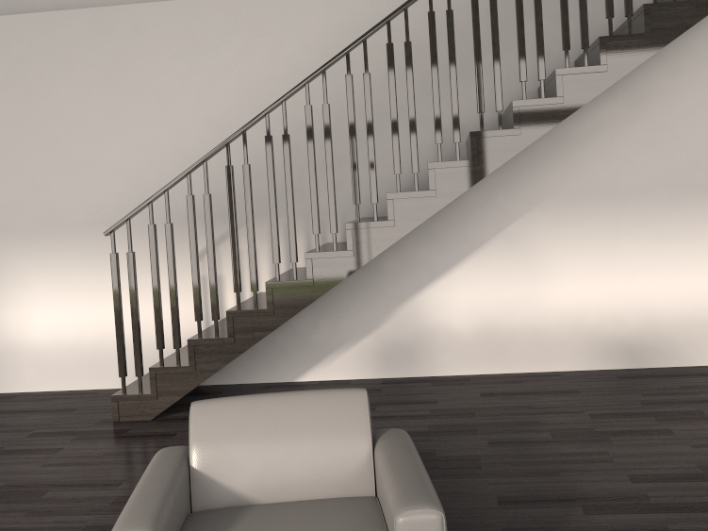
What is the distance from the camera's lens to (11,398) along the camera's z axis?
6586mm

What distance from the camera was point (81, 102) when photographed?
6.52 m

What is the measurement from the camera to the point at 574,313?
625 centimetres

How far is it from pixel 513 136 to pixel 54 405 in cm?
386

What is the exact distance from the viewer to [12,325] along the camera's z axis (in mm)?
6748

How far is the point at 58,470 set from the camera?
185 inches

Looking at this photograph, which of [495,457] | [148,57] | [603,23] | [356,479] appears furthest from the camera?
[148,57]

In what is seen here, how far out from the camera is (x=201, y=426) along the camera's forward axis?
2966mm

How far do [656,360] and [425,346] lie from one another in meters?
1.71

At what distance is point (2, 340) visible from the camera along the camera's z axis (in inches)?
266

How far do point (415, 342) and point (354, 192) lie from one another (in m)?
1.55

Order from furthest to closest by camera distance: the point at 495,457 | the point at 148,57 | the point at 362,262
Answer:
the point at 148,57, the point at 362,262, the point at 495,457

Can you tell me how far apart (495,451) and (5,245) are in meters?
4.31

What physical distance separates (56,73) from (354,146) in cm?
273

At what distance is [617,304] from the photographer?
6.20 meters

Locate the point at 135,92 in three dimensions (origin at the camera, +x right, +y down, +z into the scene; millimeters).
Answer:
(-1705, -1346, 6465)

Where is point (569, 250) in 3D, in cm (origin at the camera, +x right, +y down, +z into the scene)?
(161, -11, 621)

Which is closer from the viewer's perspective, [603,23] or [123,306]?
[603,23]

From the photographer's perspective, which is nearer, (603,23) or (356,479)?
(356,479)

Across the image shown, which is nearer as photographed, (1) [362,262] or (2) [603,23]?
(1) [362,262]

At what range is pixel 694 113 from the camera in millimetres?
6019

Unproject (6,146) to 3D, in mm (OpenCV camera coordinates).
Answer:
(-2765, -945, 6618)

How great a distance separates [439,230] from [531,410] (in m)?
1.63
